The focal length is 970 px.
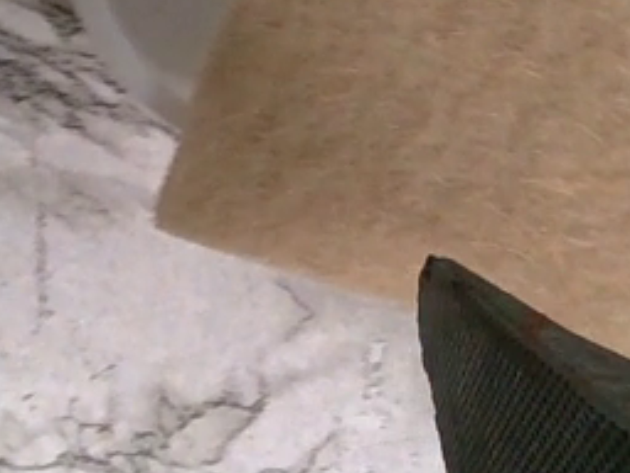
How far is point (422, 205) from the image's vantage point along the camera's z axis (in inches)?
7.98

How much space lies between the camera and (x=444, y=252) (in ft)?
0.67

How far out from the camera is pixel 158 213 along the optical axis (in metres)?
0.18

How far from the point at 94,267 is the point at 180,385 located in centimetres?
4.1

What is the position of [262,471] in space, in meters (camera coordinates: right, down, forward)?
(-0.016, 0.066, 0.277)

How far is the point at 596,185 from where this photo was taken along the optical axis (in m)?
0.22

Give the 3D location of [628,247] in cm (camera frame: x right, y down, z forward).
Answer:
(6.7, 0.2, 22.0)

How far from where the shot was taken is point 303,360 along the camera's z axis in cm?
27.8

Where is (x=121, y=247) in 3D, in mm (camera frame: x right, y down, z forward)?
(-52, 3, 256)

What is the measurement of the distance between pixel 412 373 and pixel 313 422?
0.03m

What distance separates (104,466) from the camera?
26.1 centimetres

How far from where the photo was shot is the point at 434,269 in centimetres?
14.6

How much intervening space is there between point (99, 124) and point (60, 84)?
0.01 metres

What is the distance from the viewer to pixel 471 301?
12.6 centimetres

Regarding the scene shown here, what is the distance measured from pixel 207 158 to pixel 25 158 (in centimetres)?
8.0

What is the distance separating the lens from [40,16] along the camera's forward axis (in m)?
0.24

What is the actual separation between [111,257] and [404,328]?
8.9 centimetres
